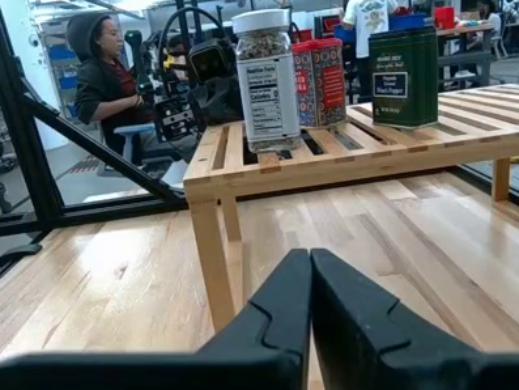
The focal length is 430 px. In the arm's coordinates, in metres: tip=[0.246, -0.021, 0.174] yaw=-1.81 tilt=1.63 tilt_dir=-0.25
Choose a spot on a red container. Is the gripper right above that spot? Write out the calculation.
Red container: pixel (318, 56)
Spot straight below the gripper: below the image
Gap right in the image ≈ 0.043 m
Gap up in the image ≈ 0.336 m
Image right, in the arm's axes = (cos(yaw), sin(yaw)) = (cos(-1.81), sin(-1.81)) = (-0.237, -0.972)
Image up, in the arm's axes = (-sin(yaw), cos(yaw)) = (0.972, -0.237)
Move = gap right × image right + gap up × image up = 0.043 × (-0.237, -0.972) + 0.336 × (0.972, -0.237) = (0.316, -0.121) m
New position = tip + move = (0.246, -0.021) + (0.316, -0.121) = (0.562, -0.142) m
Distance to move = √(0.316² + (-0.121)²) = 0.338 m
Lined up (within 0.02 m)? 0.338 ≥ 0.02, so no
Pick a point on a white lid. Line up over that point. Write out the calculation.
White lid: pixel (263, 18)
Spot straight below the gripper: below the image
Gap right in the image ≈ -0.006 m
Gap up in the image ≈ 0.266 m
Image right, in the arm's axes = (cos(yaw), sin(yaw)) = (cos(-1.81), sin(-1.81)) = (-0.237, -0.972)
Image up, in the arm's axes = (-sin(yaw), cos(yaw)) = (0.972, -0.237)
Move = gap right × image right + gap up × image up = -0.006 × (-0.237, -0.972) + 0.266 × (0.972, -0.237) = (0.260, -0.057) m
New position = tip + move = (0.246, -0.021) + (0.260, -0.057) = (0.506, -0.078) m
Distance to move = √(0.260² + (-0.057)²) = 0.266 m
Lined up before moving (within 0.02 m)? 0.266 ≥ 0.02, so no
